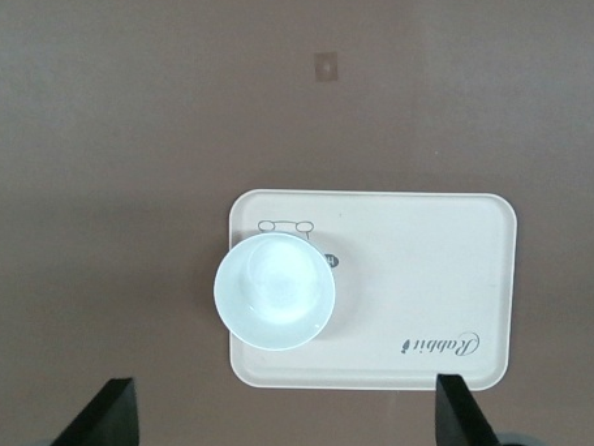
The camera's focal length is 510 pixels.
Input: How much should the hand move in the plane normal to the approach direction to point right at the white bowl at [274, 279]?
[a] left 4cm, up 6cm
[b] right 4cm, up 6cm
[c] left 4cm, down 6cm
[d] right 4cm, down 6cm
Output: c
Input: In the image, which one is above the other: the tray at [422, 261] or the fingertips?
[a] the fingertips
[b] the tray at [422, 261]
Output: b
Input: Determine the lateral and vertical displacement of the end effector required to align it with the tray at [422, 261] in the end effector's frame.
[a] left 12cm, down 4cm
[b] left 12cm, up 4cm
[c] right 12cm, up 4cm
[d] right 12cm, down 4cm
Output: d
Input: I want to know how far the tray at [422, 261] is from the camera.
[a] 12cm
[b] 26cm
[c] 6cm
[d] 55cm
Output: d
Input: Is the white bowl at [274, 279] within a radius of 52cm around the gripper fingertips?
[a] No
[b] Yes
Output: b
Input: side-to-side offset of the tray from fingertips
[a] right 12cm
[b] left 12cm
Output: a
